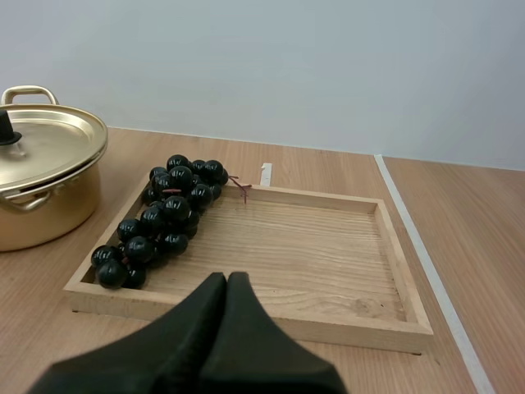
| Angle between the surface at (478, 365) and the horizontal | 0 deg |
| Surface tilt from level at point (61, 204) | 75 deg |
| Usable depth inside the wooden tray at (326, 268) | 1.6 cm |
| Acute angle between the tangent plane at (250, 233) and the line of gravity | 89 deg |
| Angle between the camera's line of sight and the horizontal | 36 deg |
